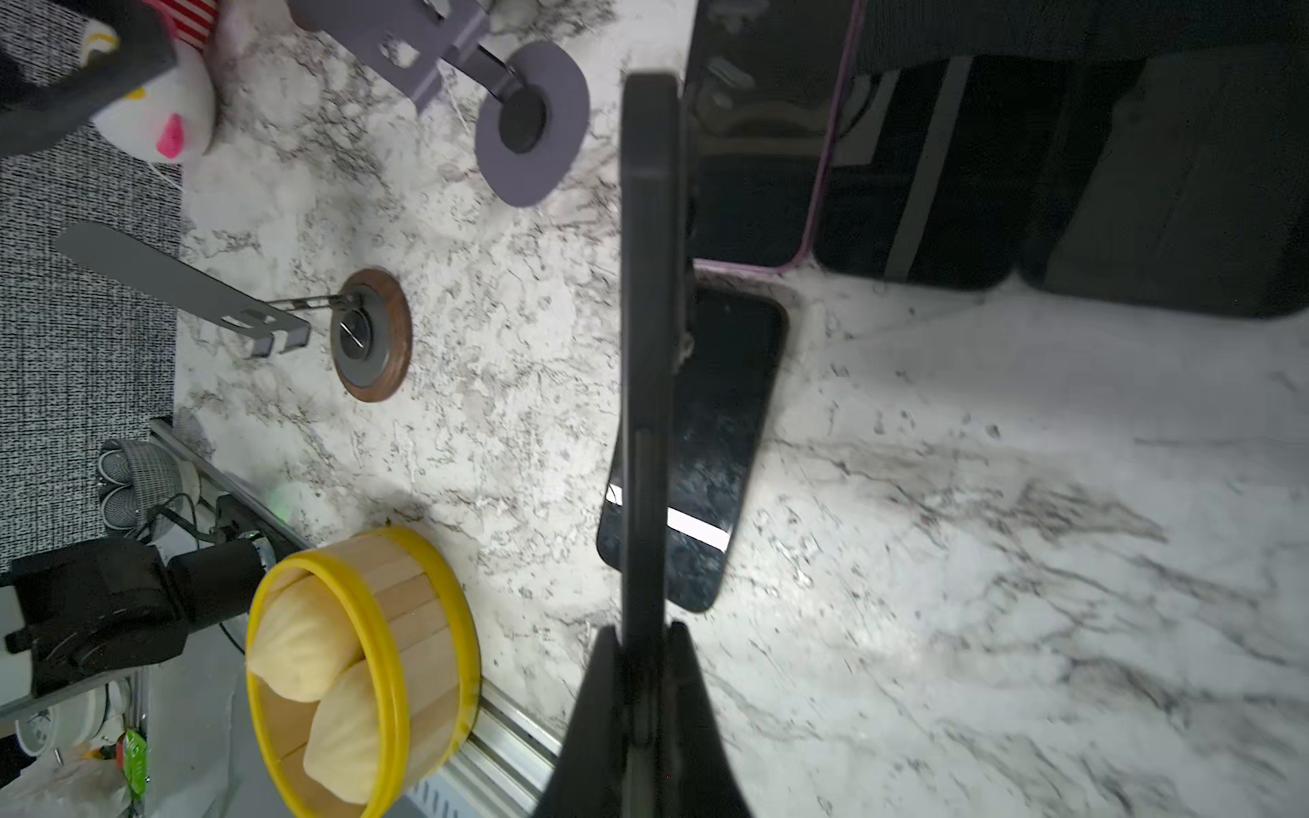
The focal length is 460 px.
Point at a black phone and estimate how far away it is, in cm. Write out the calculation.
Location: (729, 370)
Opposite edges: (672, 602), (745, 294)
Apparent size = √((745 − 672)² + (602 − 294)²) = 317 px
Real size ≈ 14.4 cm
Distance from the camera = focal length × real size / apparent size = 460 × 14.4 / 317 = 20.9 cm
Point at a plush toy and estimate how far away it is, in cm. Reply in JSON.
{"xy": [157, 123], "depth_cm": 40.3}
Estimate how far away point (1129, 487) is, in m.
0.155
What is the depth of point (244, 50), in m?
0.427
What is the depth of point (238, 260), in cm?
44.8
